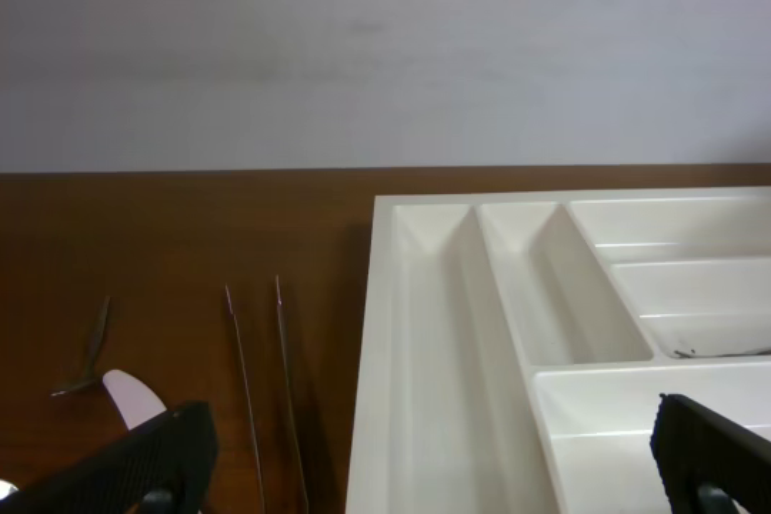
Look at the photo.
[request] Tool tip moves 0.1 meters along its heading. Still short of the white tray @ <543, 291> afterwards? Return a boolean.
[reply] True
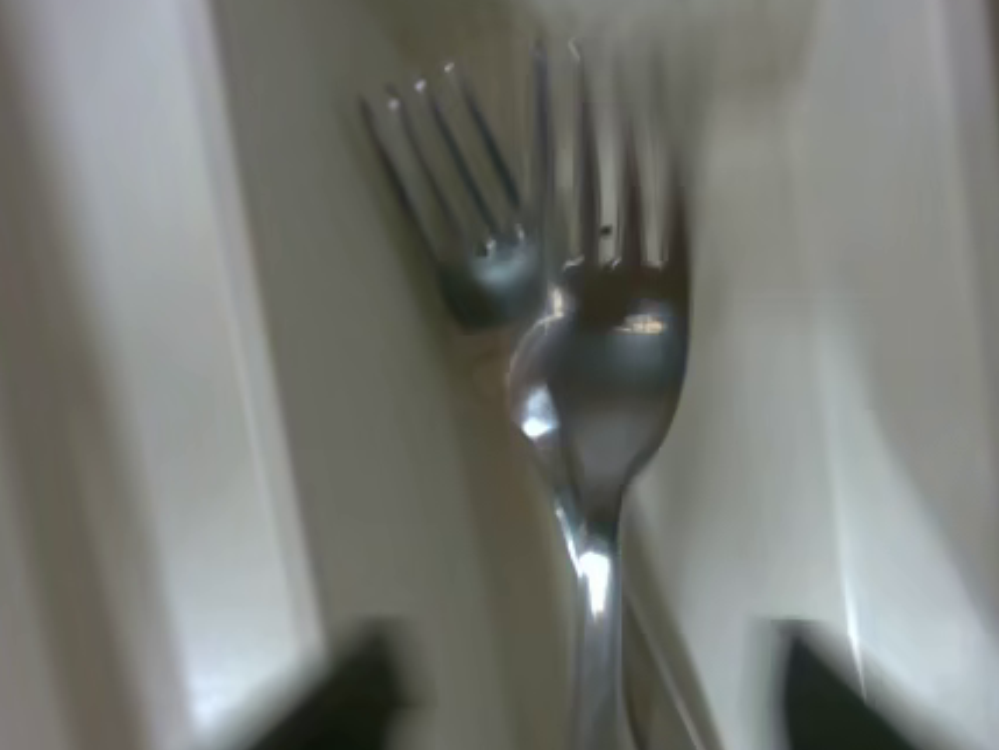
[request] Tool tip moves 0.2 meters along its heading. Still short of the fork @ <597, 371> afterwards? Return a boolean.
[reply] False
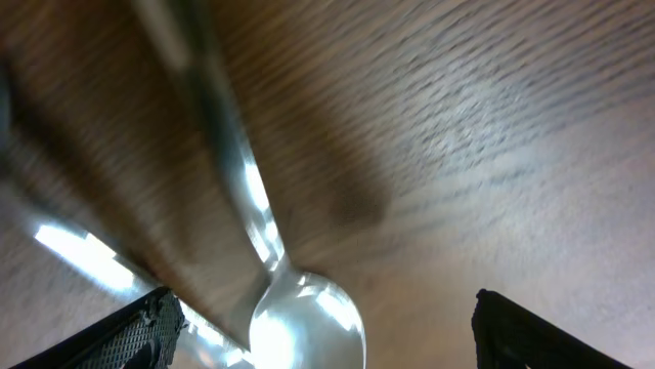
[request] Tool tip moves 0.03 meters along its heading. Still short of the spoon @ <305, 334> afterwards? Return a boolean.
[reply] False
